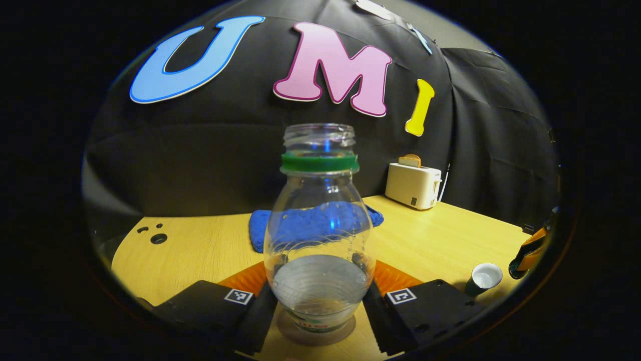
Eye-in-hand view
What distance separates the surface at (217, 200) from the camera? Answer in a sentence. Along the camera's viewing axis, the surface at (217, 200) is 0.340 meters out.
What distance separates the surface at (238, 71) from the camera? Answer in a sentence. Along the camera's viewing axis, the surface at (238, 71) is 0.227 meters out.
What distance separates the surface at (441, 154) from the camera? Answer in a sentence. Along the camera's viewing axis, the surface at (441, 154) is 0.679 meters out.
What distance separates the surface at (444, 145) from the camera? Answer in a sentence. Along the camera's viewing axis, the surface at (444, 145) is 0.667 meters out.
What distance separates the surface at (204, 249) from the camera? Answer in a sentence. Along the camera's viewing axis, the surface at (204, 249) is 0.229 meters out.
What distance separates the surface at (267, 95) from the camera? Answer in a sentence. Along the camera's viewing axis, the surface at (267, 95) is 0.287 meters out.
